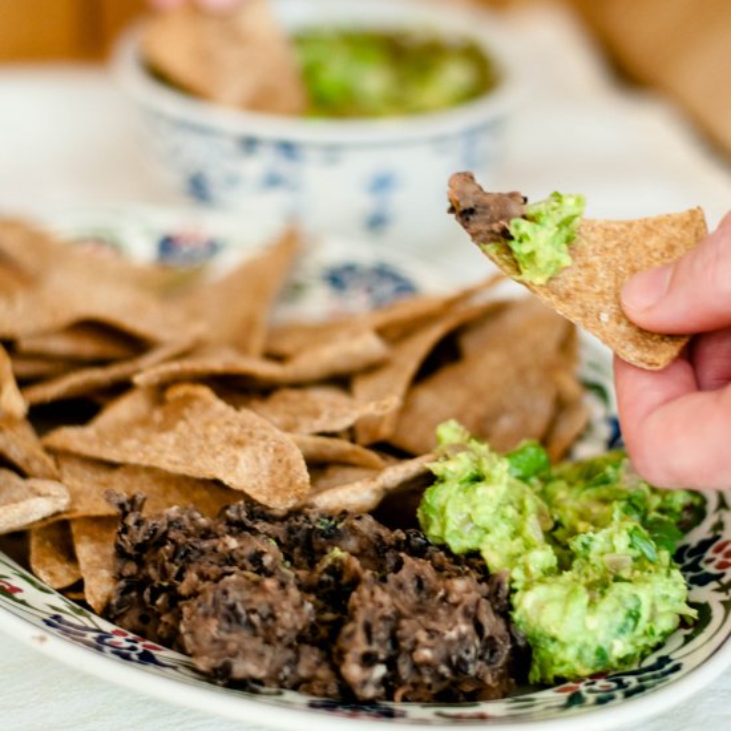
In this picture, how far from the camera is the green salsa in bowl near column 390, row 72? around 58.5cm
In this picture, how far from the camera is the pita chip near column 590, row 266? around 33.9cm
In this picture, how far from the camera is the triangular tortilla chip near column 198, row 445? around 34.8cm
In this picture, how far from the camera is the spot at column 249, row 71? around 52.5cm
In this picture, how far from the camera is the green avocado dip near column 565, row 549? around 33.4cm
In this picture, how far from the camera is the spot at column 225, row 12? around 53.8cm
